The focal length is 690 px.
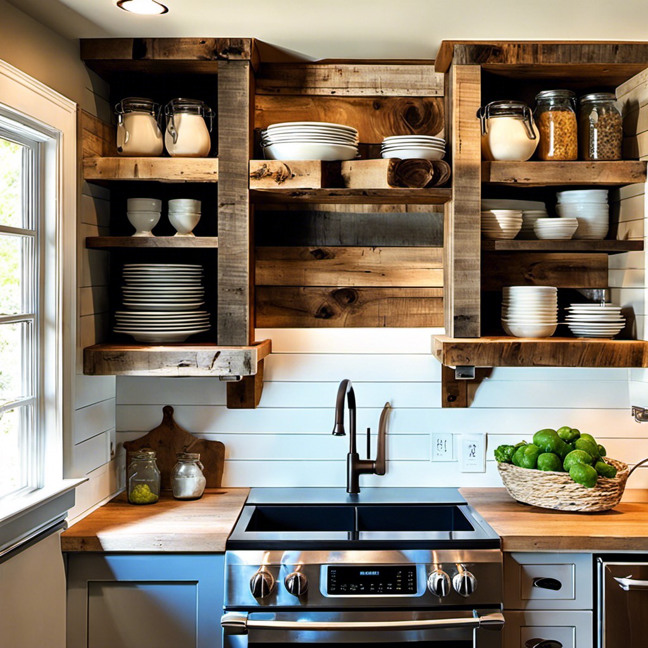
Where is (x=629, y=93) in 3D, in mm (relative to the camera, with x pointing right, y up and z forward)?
(1022, 771, 2320)

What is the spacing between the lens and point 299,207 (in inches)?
96.6

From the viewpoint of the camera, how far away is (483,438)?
2488 mm

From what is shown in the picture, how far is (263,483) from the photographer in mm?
2500

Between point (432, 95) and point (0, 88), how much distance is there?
1.41 metres

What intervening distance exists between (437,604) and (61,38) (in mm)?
1956

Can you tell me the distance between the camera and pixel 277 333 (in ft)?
8.17

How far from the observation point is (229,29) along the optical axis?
2.08 m

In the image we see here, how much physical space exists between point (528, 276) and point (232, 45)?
126 centimetres

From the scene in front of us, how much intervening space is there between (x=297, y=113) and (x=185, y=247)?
0.64 metres

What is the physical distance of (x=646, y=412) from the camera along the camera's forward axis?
229 centimetres

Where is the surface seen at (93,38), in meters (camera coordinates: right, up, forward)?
(-0.71, 0.88, 2.14)

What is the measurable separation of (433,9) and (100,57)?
3.39 ft

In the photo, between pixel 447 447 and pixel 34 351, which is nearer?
pixel 34 351

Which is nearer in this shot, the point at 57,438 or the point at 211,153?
the point at 57,438

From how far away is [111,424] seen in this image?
2416 mm

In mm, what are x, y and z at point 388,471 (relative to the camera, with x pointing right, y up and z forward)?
(234, -532, 2502)

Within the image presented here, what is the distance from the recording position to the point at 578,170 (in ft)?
7.23

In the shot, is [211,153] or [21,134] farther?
[211,153]

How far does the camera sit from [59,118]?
198 centimetres

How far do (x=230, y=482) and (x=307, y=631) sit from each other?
0.73 meters
